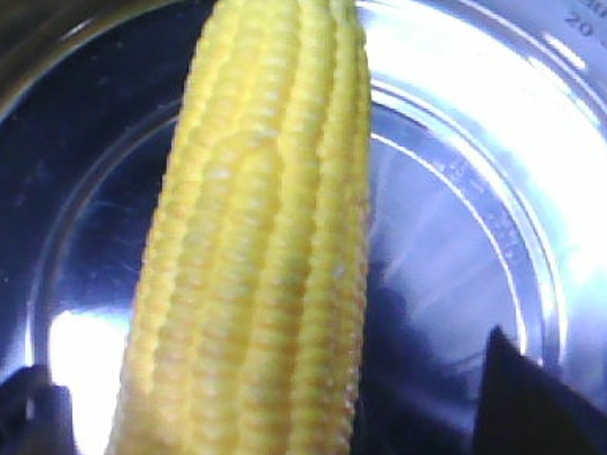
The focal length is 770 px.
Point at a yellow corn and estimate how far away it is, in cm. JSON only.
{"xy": [261, 271], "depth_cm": 12.6}
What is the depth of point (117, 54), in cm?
19.4
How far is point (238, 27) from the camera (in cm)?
14.8
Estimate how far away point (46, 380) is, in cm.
10.7
